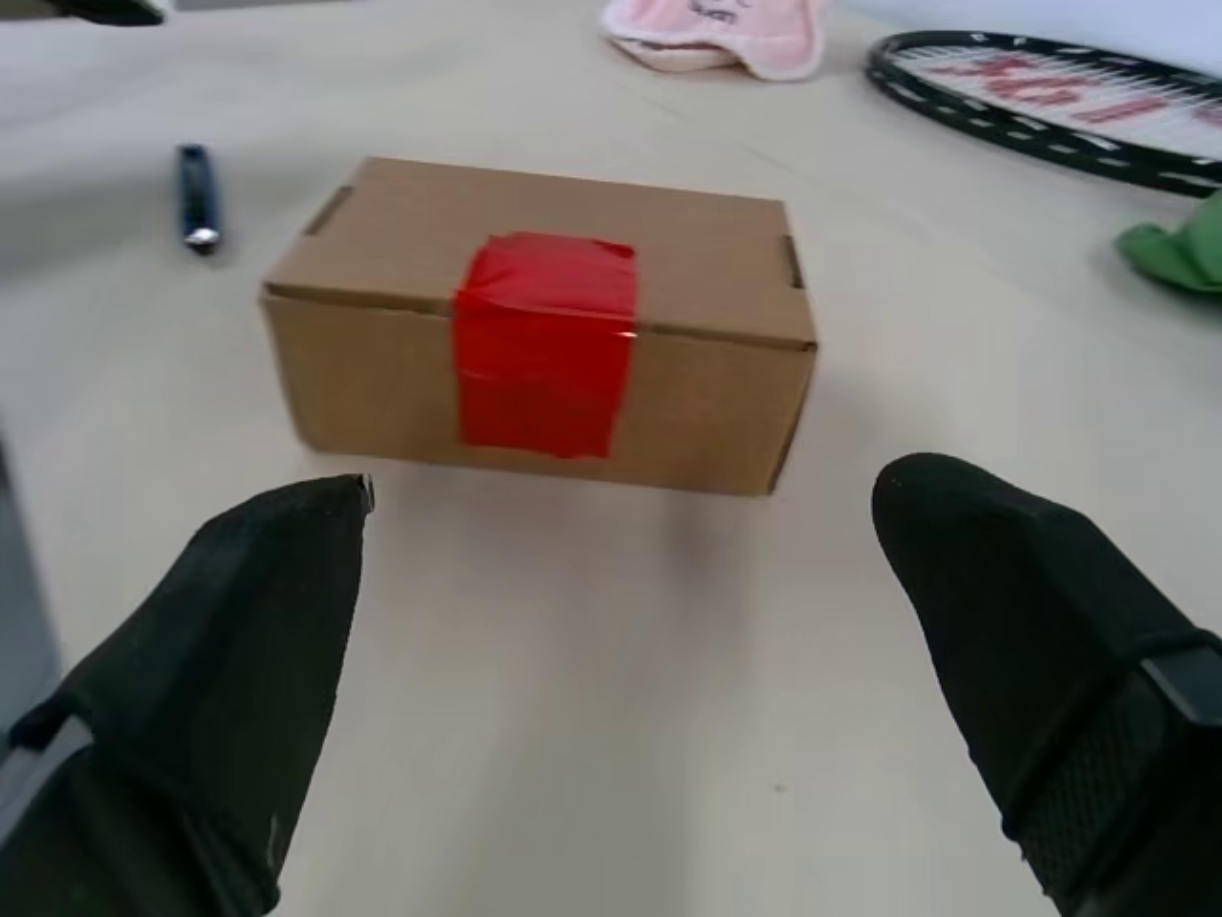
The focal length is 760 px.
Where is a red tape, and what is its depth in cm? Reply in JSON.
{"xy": [545, 304], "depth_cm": 18.4}
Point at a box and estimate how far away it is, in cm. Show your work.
Location: (358, 304)
Opposite edges: (262, 295), (815, 353)
Span in pixels = sqrt((815 - 262)^2 + (353 - 295)^2) = 556 px
Physical span: about 13.9 cm
Distance = focal length * physical span / span in pixels = 760 * 13.9 / 556 = 19.0 cm
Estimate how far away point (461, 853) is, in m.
0.14
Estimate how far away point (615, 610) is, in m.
0.19
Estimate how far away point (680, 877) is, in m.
0.14
